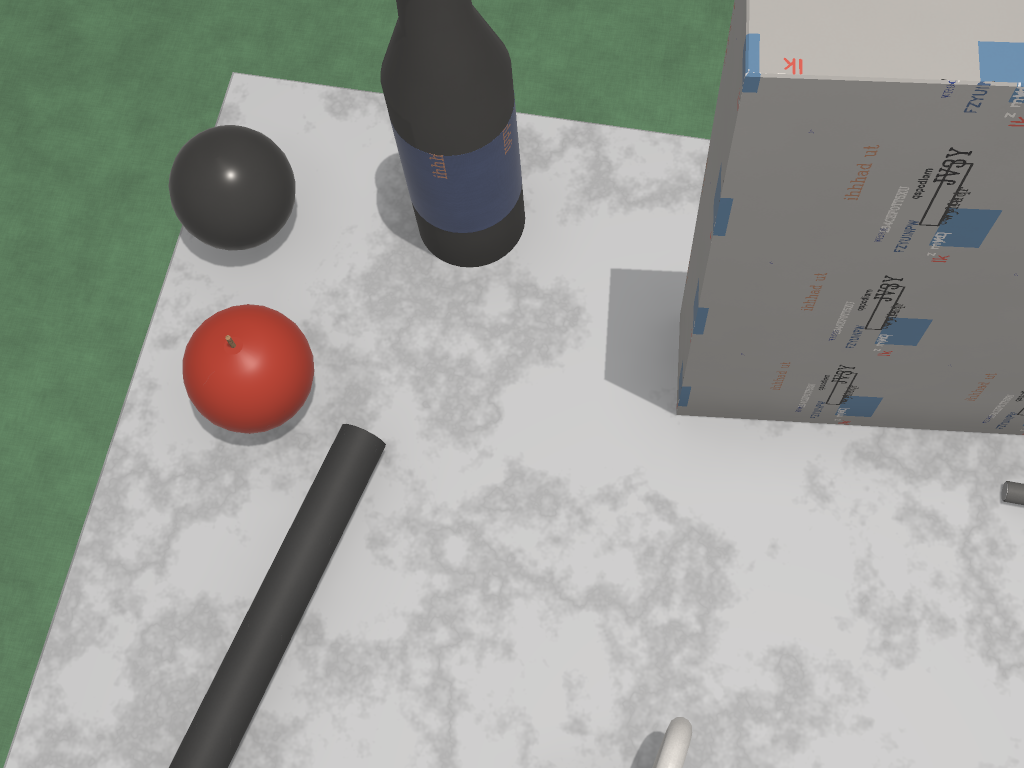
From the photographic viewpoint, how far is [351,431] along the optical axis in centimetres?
62.5

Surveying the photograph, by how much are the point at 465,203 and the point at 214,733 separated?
279 millimetres

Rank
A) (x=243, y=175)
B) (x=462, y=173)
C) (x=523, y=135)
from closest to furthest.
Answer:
(x=462, y=173), (x=243, y=175), (x=523, y=135)

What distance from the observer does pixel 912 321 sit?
51.7 cm

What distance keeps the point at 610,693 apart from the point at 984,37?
13.84 inches

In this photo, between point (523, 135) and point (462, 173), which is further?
point (523, 135)

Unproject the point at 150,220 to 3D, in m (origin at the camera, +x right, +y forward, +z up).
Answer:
(-0.479, 1.652, 0.217)

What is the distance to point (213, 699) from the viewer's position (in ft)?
1.91

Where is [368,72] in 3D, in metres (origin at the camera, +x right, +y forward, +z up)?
(-0.198, 1.718, 0.430)

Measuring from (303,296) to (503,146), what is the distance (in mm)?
157

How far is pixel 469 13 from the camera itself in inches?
20.44

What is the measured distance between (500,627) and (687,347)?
16.5cm

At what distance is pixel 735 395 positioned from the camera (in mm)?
612

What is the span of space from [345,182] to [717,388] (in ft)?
0.81

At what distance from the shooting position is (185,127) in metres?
1.70

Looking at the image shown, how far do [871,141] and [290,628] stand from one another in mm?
357

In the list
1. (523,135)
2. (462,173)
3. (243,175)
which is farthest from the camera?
(523,135)

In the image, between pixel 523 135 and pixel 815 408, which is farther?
pixel 523 135

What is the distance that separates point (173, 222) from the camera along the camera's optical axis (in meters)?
1.65

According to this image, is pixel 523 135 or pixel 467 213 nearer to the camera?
pixel 467 213

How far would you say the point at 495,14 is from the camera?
5.714ft

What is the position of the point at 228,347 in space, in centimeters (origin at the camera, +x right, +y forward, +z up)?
(-13.8, 60.7, 1.8)

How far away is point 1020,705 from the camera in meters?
0.58
